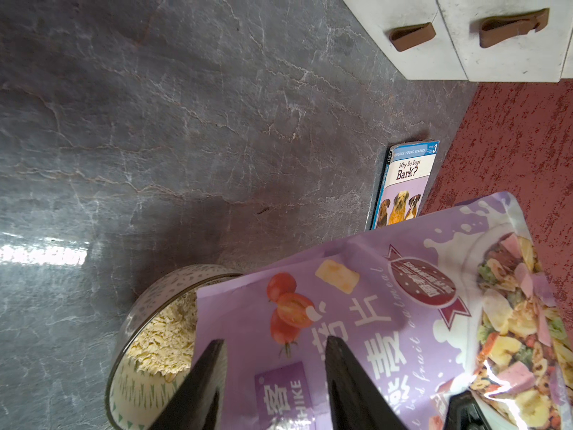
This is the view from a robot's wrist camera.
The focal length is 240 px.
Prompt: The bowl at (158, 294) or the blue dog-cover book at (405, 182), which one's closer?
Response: bowl

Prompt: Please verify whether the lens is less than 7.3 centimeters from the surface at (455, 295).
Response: No

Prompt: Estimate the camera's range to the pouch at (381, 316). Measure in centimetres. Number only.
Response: 13.0

